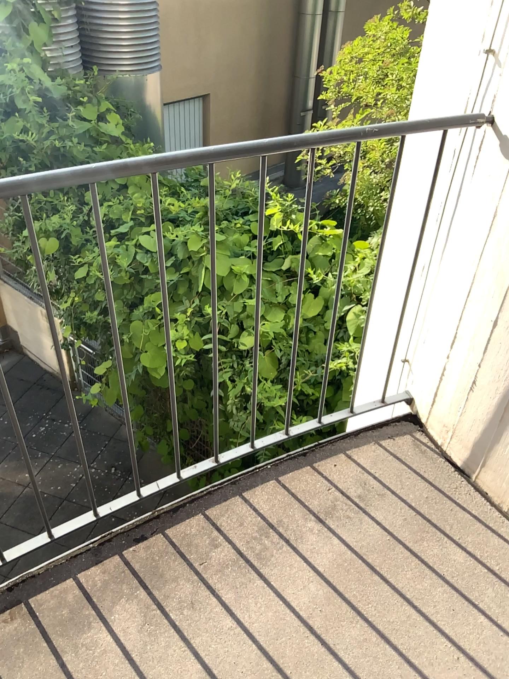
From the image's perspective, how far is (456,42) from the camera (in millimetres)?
1587

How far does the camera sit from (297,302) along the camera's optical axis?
2.10m

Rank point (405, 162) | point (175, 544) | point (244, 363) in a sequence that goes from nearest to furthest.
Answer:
point (175, 544), point (405, 162), point (244, 363)

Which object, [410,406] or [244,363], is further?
[244,363]

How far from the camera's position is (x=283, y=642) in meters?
1.38

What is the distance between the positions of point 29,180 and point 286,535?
1149 millimetres

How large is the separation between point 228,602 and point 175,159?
1087mm

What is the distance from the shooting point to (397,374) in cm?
214

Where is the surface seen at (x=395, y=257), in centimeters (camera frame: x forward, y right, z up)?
(209, 51, 30)

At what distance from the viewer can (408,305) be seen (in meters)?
2.00

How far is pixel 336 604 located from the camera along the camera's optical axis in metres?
1.46

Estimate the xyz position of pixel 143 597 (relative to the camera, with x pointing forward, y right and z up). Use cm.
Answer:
(146, -29, -67)

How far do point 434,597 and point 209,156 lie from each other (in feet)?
4.08

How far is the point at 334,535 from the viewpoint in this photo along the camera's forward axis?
1627mm

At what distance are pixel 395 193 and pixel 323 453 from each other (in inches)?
38.0

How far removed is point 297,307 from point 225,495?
0.77m

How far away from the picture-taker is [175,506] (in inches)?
66.1

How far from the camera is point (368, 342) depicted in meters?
2.34

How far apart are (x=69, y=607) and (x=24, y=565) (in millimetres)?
184

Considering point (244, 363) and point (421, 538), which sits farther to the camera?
point (244, 363)

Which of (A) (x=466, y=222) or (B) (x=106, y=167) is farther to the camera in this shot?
(A) (x=466, y=222)

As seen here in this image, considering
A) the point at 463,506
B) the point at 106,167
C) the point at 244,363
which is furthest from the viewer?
the point at 244,363

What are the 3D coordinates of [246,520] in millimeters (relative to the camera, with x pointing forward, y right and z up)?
(1651, -26, -531)
